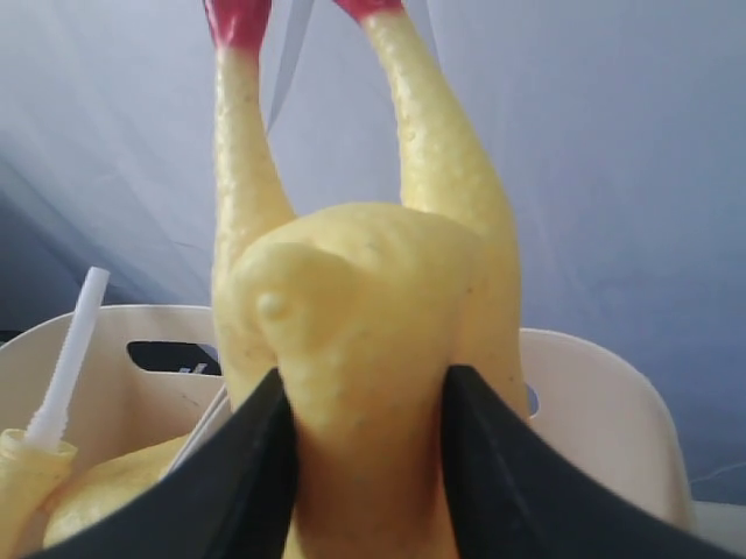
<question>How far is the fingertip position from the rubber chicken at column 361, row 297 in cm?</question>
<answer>Around 2.9 cm</answer>
